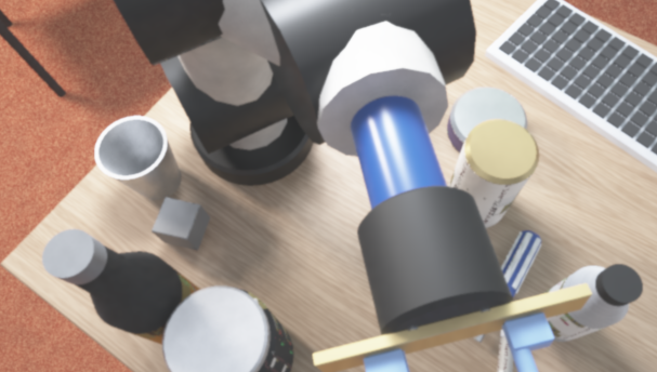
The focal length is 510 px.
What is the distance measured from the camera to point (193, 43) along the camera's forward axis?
1.075 ft

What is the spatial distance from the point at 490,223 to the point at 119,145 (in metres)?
0.395

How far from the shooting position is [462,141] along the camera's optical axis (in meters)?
0.550

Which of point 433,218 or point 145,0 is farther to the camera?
point 145,0

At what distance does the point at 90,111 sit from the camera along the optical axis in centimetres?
166.5

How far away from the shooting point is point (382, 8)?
0.297 metres

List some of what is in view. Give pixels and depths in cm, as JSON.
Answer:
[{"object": "cup", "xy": [136, 155], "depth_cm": 57.1}, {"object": "can", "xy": [496, 165], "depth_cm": 43.6}, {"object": "cube", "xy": [181, 223], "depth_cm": 52.2}, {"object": "screwdriver", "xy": [518, 262], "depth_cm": 49.9}]

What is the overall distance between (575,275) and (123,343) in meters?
0.428

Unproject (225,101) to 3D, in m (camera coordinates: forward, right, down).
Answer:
(0.461, -0.091, -0.075)

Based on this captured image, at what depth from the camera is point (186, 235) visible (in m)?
0.516

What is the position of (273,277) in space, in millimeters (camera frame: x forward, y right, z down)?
(532, -57, 95)

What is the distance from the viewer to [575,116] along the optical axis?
586 millimetres

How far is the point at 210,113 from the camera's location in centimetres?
46.4

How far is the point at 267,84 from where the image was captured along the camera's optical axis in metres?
0.469

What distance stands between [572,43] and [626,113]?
0.109m

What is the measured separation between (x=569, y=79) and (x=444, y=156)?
179mm
